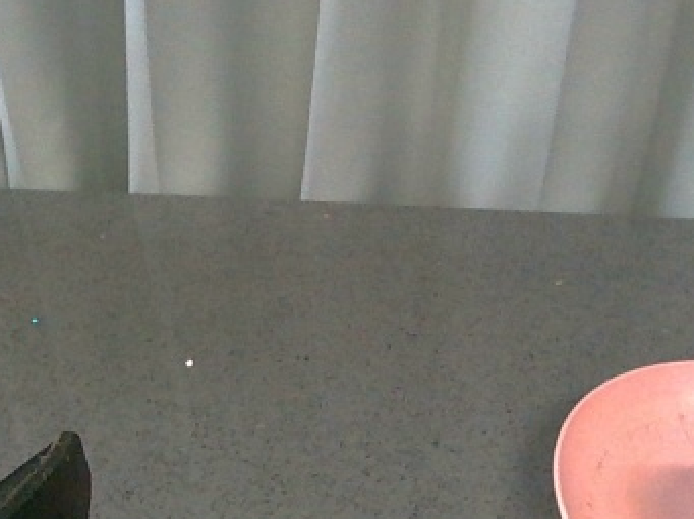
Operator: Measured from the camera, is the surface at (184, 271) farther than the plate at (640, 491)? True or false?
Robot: true
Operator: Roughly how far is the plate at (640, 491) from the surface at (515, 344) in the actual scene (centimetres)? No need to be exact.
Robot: 14 centimetres
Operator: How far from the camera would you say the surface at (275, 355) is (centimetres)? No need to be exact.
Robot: 53 centimetres
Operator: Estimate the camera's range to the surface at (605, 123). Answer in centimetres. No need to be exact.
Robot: 69 centimetres
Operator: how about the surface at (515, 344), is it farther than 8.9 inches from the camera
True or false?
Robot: true
